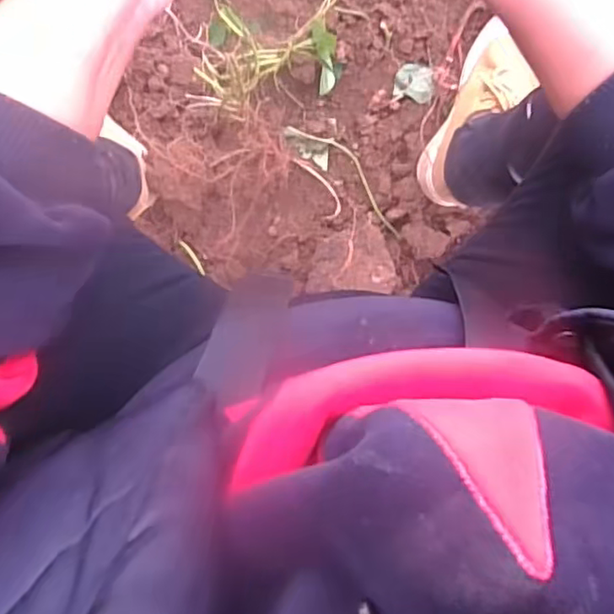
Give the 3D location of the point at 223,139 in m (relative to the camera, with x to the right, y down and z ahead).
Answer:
(-0.106, -0.216, 0.738)

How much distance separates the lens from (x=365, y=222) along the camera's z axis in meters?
0.766

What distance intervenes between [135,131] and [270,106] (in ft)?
0.554

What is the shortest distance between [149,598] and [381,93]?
2.285 feet

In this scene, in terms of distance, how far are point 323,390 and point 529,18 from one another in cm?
19.5

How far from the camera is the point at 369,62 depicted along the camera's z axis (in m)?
0.715

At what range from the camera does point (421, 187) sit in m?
0.734

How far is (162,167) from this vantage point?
2.215ft

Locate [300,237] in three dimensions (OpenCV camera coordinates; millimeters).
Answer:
(-7, -97, 777)

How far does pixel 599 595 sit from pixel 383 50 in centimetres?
69.5

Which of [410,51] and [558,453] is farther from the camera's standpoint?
[410,51]

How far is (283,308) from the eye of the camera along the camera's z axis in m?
0.330

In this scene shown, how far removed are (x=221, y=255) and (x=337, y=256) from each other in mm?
146

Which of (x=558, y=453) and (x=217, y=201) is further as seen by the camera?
(x=217, y=201)

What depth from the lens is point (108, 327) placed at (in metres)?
0.379

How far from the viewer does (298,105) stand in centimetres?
74.5

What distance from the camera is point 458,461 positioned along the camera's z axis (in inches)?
5.35

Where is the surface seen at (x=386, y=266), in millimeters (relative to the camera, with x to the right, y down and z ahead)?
(100, -58, 750)

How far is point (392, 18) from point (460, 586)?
0.696m

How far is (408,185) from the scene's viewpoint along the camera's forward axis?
0.752 metres
